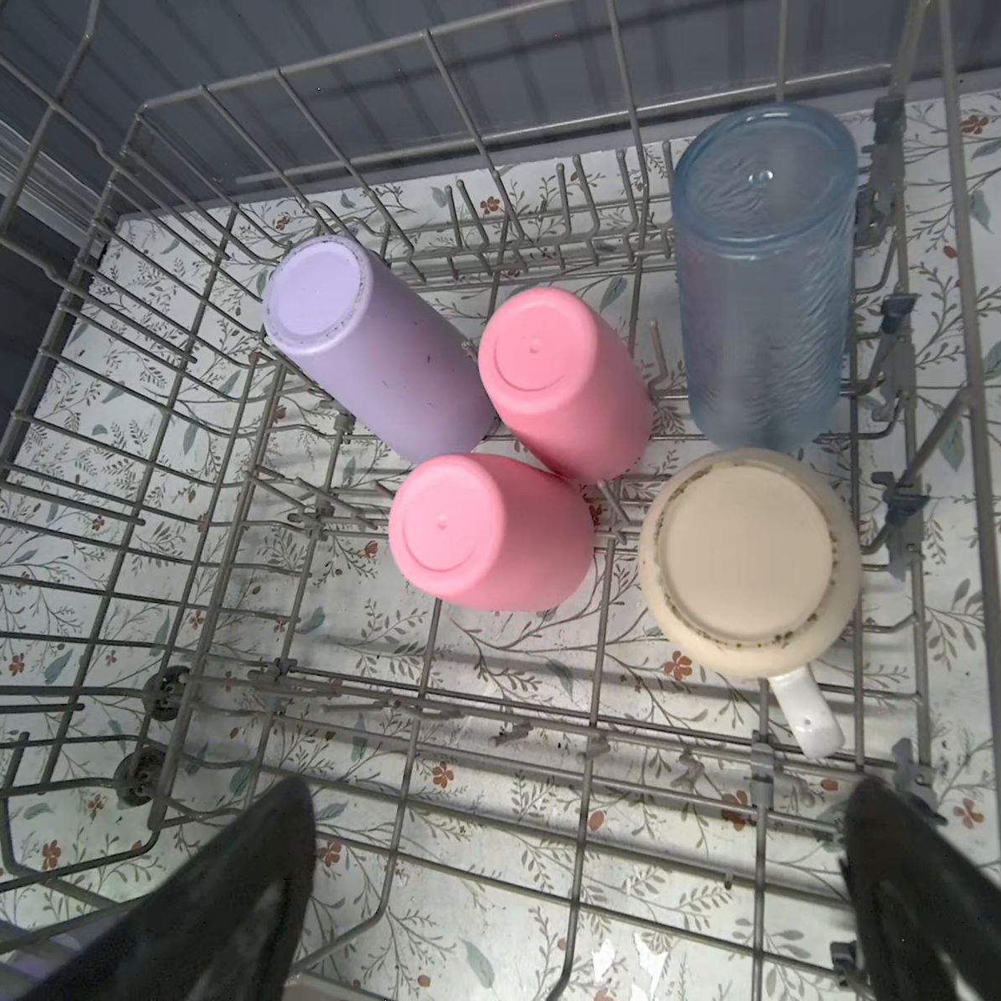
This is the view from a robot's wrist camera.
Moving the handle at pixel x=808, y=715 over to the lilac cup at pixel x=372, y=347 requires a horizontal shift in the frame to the left.
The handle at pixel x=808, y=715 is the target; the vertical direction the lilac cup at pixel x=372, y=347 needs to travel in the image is down.
